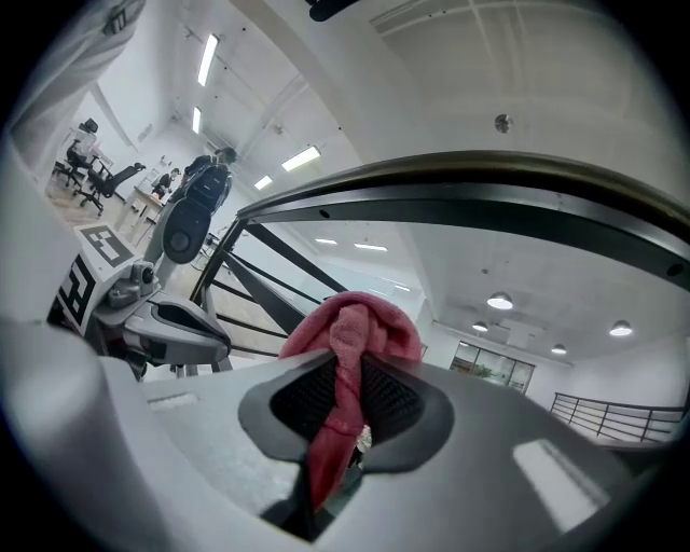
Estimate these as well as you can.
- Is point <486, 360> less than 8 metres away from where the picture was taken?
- yes
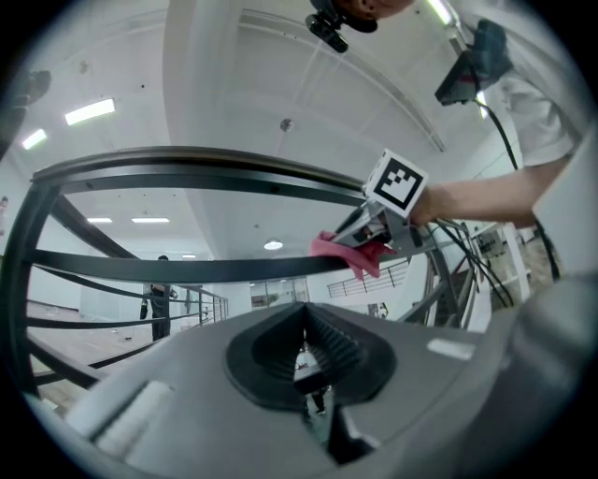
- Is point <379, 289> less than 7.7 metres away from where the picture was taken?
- yes
